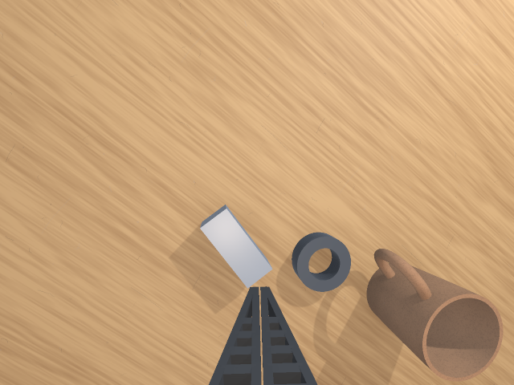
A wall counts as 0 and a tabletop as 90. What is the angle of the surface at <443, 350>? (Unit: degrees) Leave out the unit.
2

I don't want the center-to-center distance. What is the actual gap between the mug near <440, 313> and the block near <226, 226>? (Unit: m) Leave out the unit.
0.10

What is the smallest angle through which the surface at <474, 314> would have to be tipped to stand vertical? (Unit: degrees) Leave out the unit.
1

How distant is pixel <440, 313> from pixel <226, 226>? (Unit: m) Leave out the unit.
0.23

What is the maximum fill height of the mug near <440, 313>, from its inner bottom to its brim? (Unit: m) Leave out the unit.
0.08

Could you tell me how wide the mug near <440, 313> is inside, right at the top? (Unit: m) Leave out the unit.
0.07

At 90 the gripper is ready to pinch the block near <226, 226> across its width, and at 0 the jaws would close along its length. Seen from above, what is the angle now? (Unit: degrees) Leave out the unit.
55

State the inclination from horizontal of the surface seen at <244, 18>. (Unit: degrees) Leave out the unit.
0

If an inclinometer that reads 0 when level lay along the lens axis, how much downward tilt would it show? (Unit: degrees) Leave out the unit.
81

